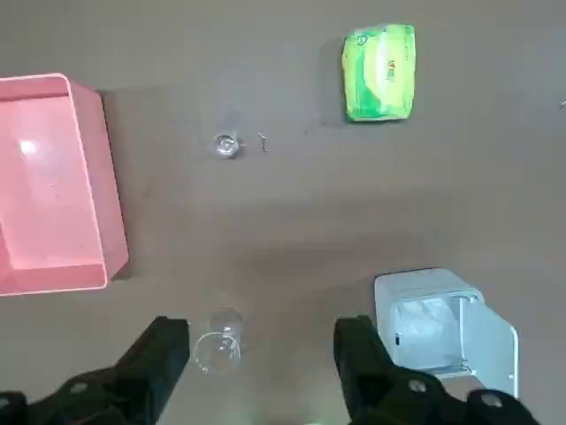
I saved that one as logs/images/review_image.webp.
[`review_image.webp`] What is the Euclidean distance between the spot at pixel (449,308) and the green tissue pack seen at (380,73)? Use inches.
15.9
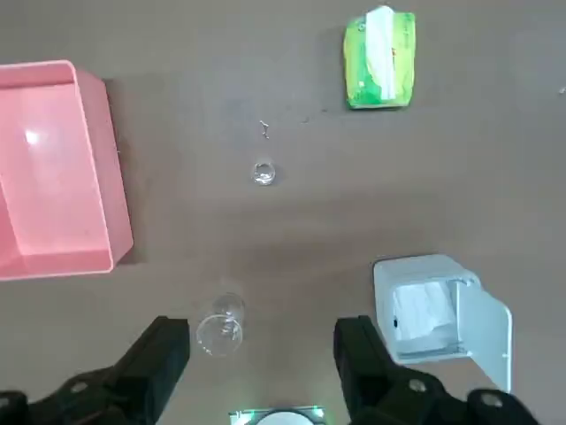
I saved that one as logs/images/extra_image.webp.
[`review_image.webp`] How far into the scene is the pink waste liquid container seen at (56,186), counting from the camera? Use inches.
23.6
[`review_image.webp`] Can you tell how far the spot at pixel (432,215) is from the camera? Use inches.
24.3
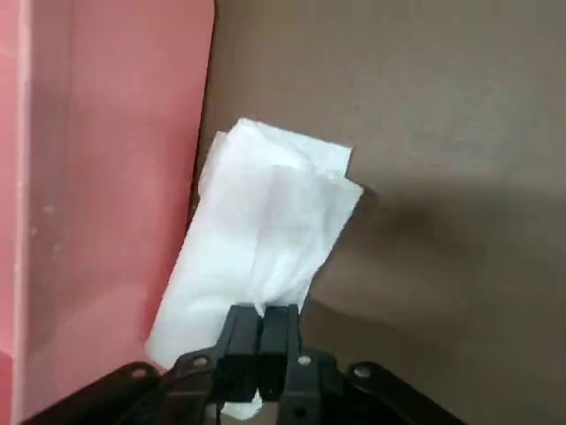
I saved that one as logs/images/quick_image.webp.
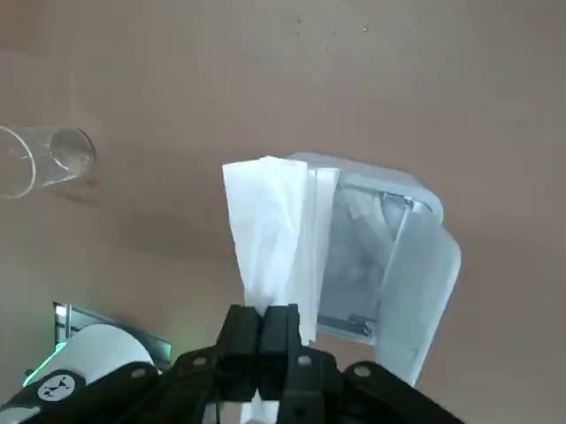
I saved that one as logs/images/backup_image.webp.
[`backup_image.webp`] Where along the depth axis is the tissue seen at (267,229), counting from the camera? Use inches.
6.3
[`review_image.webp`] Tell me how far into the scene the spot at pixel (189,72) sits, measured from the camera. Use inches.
22.3
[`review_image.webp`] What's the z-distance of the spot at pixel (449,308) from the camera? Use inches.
22.8
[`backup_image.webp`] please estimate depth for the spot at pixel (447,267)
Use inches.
7.2
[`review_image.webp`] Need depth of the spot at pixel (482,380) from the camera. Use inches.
20.3
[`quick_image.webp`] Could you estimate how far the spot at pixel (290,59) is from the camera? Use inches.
6.9
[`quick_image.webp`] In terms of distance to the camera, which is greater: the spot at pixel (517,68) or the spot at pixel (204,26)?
spot at pixel (204,26)
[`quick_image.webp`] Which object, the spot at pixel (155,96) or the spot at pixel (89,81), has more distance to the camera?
spot at pixel (155,96)
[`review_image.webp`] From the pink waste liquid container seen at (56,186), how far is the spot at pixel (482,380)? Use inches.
30.4
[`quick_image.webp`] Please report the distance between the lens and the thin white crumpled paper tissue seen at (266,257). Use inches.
6.3
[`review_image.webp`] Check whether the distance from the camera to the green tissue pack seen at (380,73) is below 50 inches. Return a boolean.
true
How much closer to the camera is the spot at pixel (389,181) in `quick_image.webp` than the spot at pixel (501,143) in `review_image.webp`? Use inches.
16.8
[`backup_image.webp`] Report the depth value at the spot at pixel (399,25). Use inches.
13.3
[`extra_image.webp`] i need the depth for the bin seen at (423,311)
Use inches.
24.4
